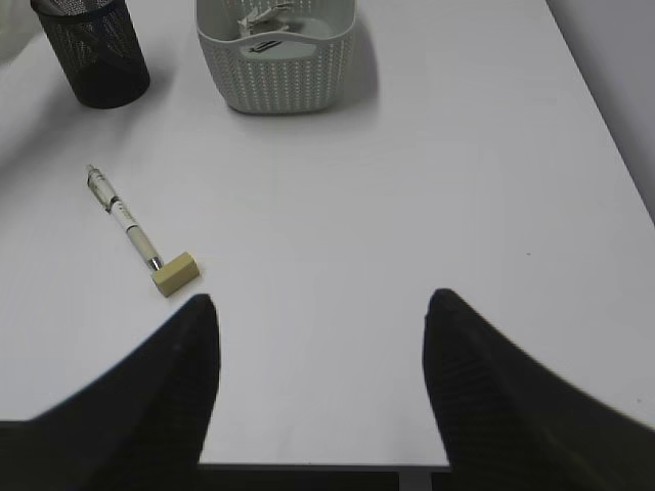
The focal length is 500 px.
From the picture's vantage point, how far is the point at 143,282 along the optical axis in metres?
0.384

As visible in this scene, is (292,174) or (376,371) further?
(292,174)

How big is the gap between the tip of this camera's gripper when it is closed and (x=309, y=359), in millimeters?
237

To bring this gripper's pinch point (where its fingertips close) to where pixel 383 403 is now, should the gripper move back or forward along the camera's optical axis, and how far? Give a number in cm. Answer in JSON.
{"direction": "forward", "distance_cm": 20.9}

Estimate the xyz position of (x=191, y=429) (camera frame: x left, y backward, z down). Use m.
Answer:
(0.027, -0.099, 0.040)

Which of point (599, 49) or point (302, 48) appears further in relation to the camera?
point (599, 49)

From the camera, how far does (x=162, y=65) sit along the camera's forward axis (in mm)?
548

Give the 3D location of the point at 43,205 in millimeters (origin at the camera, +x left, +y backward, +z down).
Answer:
(243, -430, -18)

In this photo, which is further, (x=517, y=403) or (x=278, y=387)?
(x=278, y=387)

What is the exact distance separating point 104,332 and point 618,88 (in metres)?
0.519

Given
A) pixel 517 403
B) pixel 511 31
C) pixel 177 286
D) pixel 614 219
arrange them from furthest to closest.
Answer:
pixel 511 31 > pixel 614 219 > pixel 177 286 > pixel 517 403

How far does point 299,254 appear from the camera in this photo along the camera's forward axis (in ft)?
1.314

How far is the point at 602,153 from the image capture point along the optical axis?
0.469 meters

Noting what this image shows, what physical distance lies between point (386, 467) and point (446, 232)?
0.616 feet

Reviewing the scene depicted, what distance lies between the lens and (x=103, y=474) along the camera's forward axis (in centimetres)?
6.0

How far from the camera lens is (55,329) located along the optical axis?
361 millimetres

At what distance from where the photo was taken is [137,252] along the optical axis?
1.313ft

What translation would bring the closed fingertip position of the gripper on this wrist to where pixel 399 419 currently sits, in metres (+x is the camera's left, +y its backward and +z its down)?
(-0.046, -0.203, 0.099)

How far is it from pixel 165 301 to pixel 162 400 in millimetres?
308

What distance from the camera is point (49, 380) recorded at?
0.339 m

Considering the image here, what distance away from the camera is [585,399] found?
0.076 m

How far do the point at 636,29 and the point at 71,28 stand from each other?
52.3cm

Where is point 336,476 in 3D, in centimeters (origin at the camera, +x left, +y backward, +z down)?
(-0.4, -31.4, 15.5)

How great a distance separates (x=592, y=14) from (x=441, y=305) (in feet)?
1.897

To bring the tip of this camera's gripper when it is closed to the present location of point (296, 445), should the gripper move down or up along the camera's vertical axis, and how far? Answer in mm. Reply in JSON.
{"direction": "down", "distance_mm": 111}

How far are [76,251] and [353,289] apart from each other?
22.2 cm

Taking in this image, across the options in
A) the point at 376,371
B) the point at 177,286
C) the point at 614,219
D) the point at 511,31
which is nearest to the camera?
the point at 376,371
